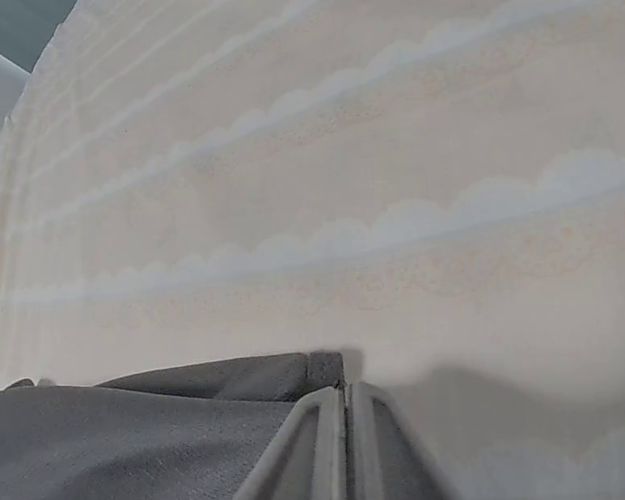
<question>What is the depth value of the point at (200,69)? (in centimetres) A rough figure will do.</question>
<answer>Looks like 27 cm.</answer>
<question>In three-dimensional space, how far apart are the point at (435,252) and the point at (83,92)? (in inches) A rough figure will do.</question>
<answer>I get 19 in.</answer>
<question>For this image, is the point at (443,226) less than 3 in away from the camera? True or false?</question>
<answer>false</answer>
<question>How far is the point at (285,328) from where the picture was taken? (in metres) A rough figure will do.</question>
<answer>Estimated at 0.15 m.</answer>
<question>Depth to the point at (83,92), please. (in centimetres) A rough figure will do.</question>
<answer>Roughly 45 cm from the viewpoint.</answer>
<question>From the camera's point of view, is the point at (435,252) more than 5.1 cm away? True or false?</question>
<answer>true</answer>
